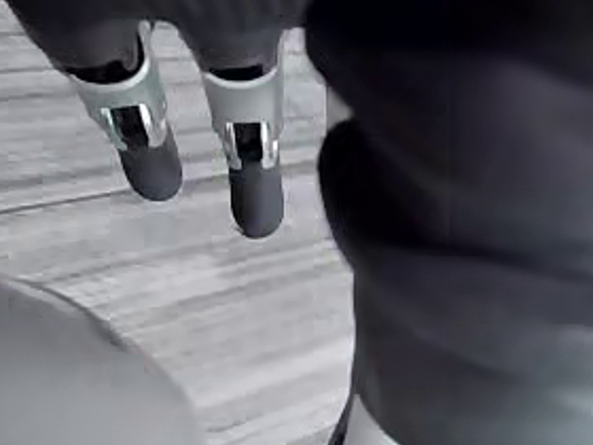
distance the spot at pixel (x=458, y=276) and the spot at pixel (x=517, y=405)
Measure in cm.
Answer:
Around 2.4 centimeters.
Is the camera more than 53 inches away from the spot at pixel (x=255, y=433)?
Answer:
no
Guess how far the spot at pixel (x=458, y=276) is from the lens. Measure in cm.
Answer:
7.2 centimeters from the camera.
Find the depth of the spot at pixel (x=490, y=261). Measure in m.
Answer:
That's 0.070 meters.
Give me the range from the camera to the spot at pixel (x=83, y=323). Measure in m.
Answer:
0.178 meters or so.
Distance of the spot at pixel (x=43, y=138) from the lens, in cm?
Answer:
Somewhere near 57.4 centimeters.
